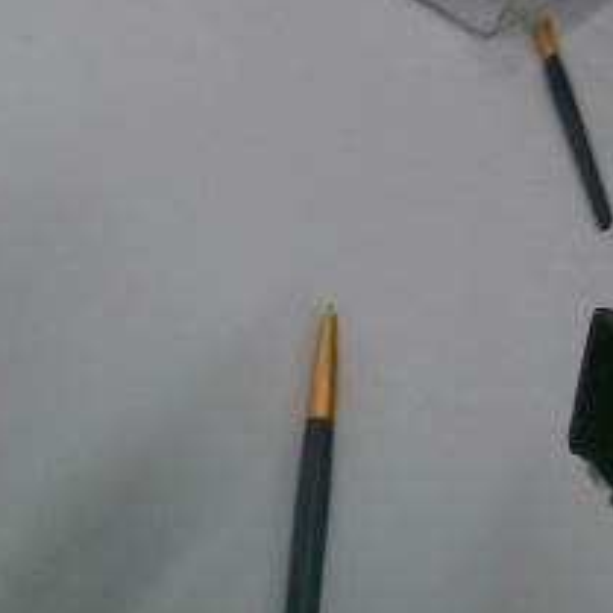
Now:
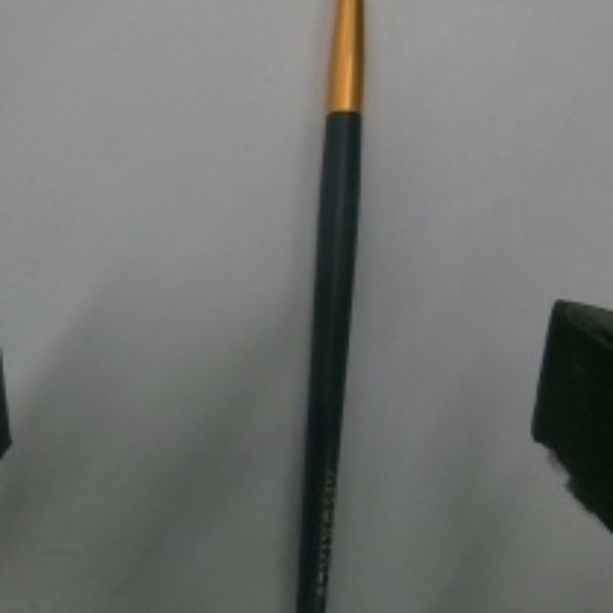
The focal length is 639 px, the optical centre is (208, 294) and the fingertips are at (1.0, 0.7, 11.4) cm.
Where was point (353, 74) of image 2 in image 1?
[328, 392]
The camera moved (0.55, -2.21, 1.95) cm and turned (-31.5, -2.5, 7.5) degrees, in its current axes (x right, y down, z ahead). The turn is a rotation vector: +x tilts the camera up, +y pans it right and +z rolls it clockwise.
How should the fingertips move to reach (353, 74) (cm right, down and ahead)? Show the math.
Same point in image 1: (328, 392)
Lens distortion: small
With the camera's turn undone = (328, 392) rotated by (31.5, 2.5, -7.5) degrees = (357, 5)
Shift in y = 5 - 74 = -69 px
Pixels from centre = 5 - 294 = -289 px
Depth = (focal length × move down - pixels from centre × move ahead) / shift = (639 × (-2.21) - (-289) × 1.95) / (-69) = (-1412.19 - (-563.55)) / (-69) = -848.64 / (-69) = 12.3 cm
Right of the camera = (x - centre x) × depth / focal length = (353 - 208) × 12.3 / 639 = 2.8 cm
Down from the camera = (y - centre y) × depth / focal length = (74 - 294) × 12.3 / 639 = -4.2 cm
From the fingertips = (right, down, depth) - fingertips = (2.8, -4.2, 12.3) - (1.0, 0.7, 11.4) = (1.8, -4.9, 0.9) cm
Would closing now pinch that exact spot? no
